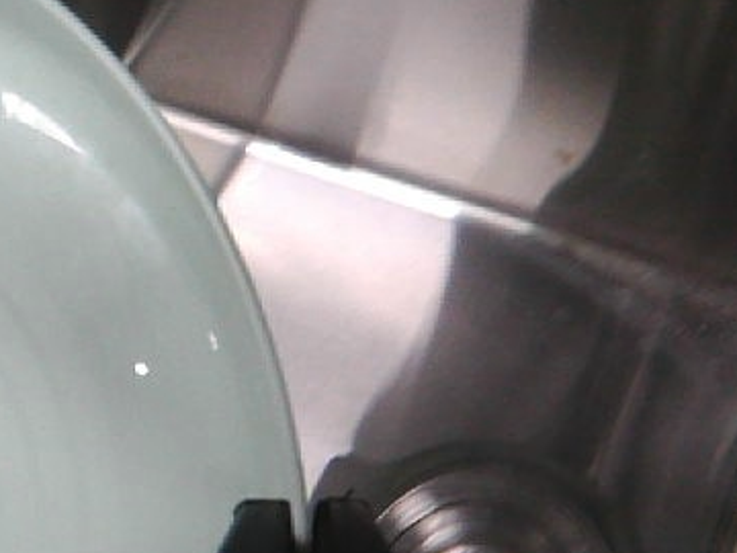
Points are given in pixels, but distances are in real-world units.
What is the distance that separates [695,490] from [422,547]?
0.11m

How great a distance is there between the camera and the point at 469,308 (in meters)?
0.46

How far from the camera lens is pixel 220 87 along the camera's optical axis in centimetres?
48.2

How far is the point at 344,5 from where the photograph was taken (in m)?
0.38

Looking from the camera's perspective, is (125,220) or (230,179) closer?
(125,220)

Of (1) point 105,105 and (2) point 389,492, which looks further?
(2) point 389,492

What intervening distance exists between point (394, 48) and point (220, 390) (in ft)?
0.91

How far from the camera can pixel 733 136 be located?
1.149 ft

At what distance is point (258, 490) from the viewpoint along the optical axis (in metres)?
0.13

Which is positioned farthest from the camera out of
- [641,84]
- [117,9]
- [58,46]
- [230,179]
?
[230,179]

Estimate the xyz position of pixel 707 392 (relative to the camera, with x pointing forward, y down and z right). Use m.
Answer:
(0.421, 0.048, 0.137)

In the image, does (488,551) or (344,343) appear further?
(344,343)

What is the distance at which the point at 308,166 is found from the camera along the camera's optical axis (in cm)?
50.3

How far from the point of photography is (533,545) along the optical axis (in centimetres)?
41.0

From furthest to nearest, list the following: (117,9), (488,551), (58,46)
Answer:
(117,9), (488,551), (58,46)

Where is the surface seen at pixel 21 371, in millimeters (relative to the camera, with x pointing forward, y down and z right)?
(144, 14, -50)

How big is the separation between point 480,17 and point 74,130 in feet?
0.77

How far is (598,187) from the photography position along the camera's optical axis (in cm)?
41.4

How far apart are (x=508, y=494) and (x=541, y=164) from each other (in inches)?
5.34

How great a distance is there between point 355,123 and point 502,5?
0.407ft

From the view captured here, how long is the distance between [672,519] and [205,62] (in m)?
0.28

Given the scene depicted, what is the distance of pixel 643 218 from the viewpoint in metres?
0.42

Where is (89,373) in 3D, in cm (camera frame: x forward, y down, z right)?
(14.3, 1.4, -4.0)
